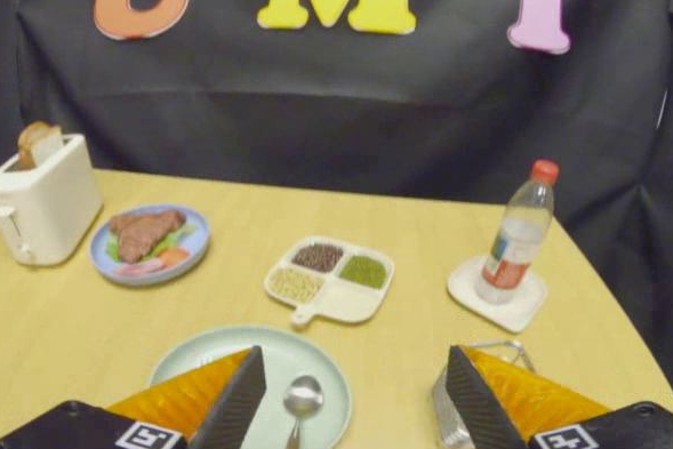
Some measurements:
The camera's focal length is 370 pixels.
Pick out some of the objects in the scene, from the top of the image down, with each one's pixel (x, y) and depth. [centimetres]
plastic water bottle: [527, 217], 41.0 cm
blue plate: [194, 233], 53.5 cm
steak: [137, 234], 47.9 cm
white divided dish: [338, 299], 45.7 cm
white divided dish: [514, 315], 44.2 cm

